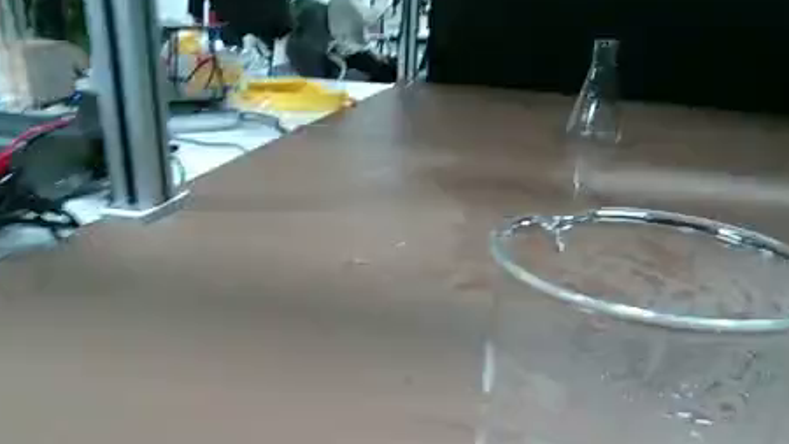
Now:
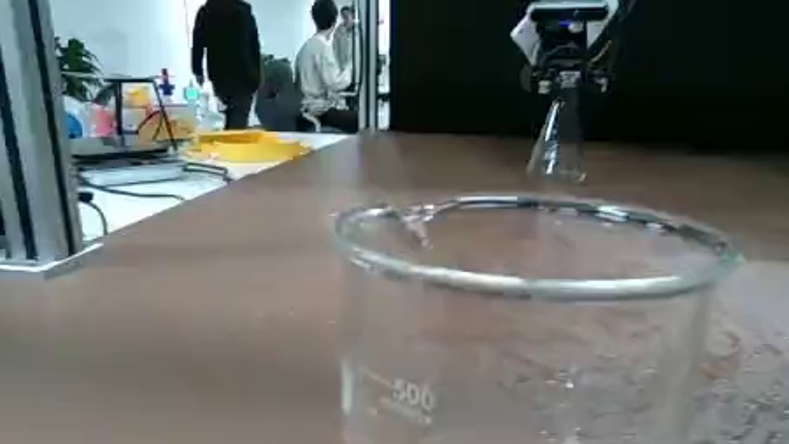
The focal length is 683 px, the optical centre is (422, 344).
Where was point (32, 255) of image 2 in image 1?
[132, 201]
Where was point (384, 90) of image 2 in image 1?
[423, 36]
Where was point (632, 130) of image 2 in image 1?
[668, 88]
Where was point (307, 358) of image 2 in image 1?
[388, 303]
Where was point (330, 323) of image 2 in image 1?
[402, 273]
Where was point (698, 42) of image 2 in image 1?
[741, 1]
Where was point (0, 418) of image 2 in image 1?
[148, 343]
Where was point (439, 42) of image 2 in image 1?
out of view
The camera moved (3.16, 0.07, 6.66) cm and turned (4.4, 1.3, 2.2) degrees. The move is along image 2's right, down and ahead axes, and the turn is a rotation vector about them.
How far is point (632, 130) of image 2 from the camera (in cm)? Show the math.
Same point in image 1: (668, 88)
Lens distortion: small
Without the rotation = (668, 88) rotated by (-4.4, -1.3, -2.2) degrees = (636, 139)
Disparity in y = 139 - 130 = 9 px, too small to triangulate
Depth by eye: about 154.2 cm
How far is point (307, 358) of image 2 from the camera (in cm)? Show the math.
Same point in image 1: (388, 303)
Lens distortion: small
Without the rotation = (388, 303) rotated by (-4.4, -1.3, -2.2) degrees = (372, 357)
Disparity in x = 372 - 307 = 65 px
Pixels from centre = 372 - 422 = -50 px
Depth = (focal length * move right - pixels from centre * move ahead) / disparity = (683 * 3.16 - (-50) * 6.66) / 65 = (2158.28 - (-333)) / 65 = 2491.28 / 65 = 38.3 cm
